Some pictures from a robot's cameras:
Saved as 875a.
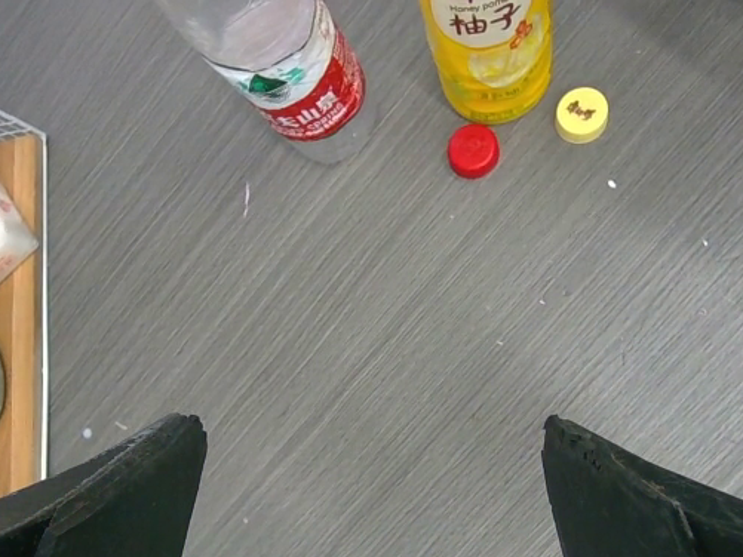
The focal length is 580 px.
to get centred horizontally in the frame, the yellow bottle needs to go left.
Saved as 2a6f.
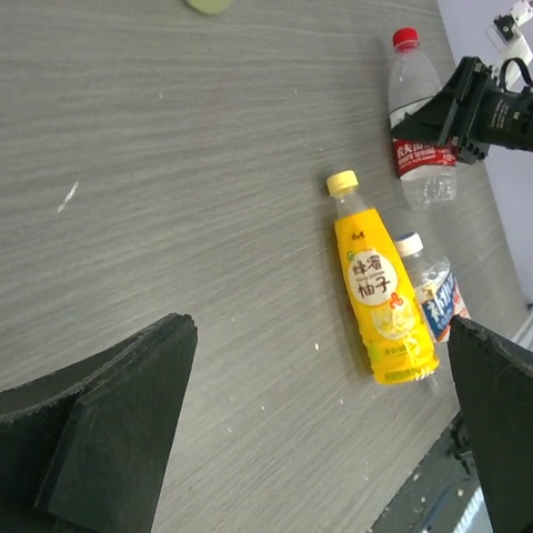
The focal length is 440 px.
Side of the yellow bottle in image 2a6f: right.
